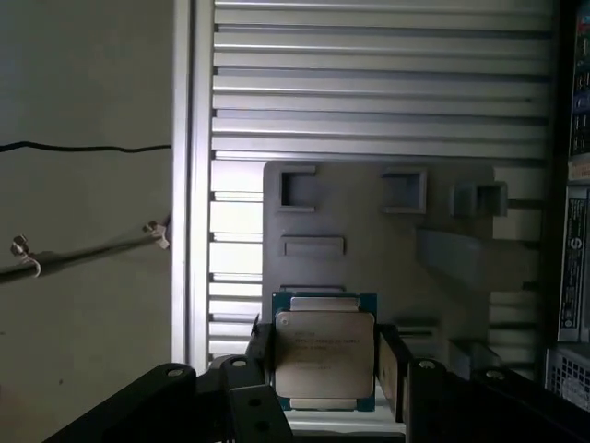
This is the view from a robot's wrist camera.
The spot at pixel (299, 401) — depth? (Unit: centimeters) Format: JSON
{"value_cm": 15.7}
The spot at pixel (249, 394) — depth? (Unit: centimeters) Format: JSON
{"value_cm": 9.7}
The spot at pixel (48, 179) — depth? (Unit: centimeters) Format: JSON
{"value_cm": 118.9}
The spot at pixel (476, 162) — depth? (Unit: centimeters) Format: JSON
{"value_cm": 34.5}
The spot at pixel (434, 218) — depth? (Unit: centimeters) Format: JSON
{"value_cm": 34.2}
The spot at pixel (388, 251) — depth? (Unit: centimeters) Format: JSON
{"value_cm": 34.5}
